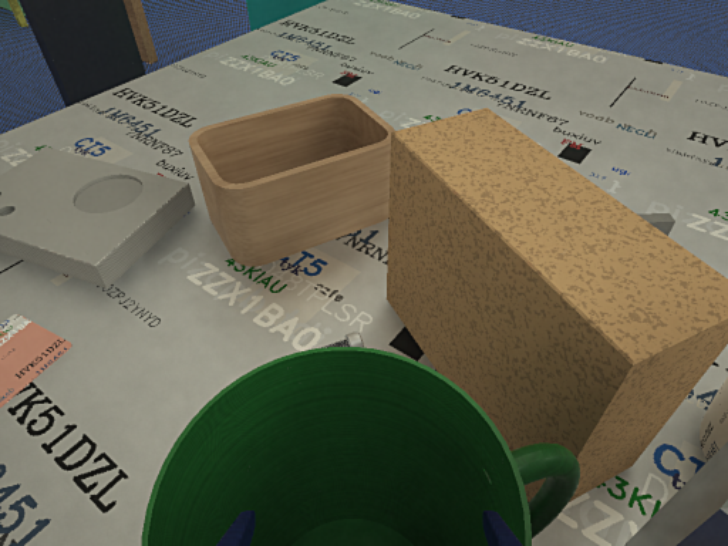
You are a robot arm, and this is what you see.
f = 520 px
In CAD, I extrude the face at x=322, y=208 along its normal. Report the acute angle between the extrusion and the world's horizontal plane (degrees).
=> 0
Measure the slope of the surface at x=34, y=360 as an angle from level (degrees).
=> 0
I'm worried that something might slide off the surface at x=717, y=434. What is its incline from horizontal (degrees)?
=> 85
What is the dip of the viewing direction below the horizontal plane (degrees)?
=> 44
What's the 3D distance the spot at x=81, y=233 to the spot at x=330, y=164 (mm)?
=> 179
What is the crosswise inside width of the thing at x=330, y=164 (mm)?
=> 77
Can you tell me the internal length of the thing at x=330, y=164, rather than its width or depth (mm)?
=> 121
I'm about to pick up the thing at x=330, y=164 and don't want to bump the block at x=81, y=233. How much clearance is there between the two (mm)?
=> 15
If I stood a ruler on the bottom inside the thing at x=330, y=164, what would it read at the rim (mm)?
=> 60
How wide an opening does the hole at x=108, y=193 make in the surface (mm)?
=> 50
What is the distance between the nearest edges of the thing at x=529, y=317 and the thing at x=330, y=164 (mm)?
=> 71
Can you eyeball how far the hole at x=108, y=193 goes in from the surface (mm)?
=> 3
